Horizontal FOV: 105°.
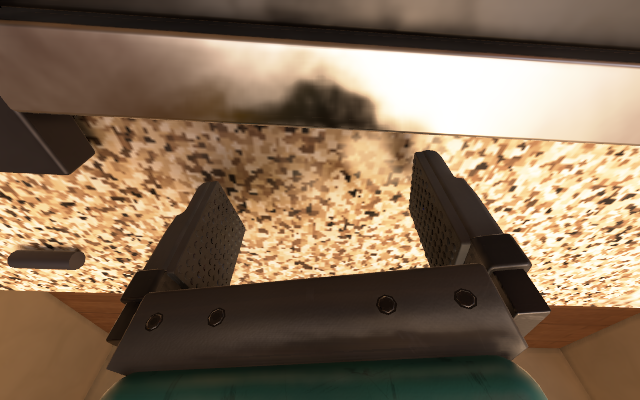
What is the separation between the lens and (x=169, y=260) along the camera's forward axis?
0.090 metres

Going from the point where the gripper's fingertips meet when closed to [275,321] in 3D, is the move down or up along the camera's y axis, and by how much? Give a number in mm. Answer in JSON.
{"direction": "down", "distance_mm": 32}

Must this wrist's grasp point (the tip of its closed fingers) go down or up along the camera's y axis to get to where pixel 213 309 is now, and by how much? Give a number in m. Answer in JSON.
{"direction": "down", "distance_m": 0.032}

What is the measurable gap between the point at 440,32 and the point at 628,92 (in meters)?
0.069

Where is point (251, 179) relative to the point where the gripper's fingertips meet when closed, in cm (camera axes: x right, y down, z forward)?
(-4.0, -1.0, 1.5)

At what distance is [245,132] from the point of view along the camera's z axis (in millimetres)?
126

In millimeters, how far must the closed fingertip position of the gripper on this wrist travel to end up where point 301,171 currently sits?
20

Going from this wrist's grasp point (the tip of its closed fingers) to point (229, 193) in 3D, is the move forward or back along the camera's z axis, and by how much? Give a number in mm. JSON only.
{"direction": "forward", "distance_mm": 23}

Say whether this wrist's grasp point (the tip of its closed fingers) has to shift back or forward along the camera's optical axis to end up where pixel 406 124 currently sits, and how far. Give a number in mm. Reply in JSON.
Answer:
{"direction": "back", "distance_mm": 35}

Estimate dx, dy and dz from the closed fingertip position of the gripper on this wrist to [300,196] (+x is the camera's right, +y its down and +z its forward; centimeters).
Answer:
(-1.1, 0.0, 2.4)

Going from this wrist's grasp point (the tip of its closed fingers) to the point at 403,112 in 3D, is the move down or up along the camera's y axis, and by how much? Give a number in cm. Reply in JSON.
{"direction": "up", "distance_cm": 3.0}

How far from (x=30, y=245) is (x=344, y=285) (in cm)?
26.2

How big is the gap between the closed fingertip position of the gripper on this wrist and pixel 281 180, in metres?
0.028

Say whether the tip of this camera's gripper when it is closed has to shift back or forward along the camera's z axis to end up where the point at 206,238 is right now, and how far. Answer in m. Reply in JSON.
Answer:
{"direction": "back", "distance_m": 0.023}

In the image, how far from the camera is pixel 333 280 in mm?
66

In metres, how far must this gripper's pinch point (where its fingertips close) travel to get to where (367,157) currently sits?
0.034

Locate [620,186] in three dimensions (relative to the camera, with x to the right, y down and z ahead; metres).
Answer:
(0.182, -0.008, 0.150)

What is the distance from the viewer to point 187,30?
7.8 cm

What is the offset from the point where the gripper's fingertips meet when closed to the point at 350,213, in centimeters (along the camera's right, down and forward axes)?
(2.1, 1.2, 3.5)

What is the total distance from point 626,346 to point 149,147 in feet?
14.520
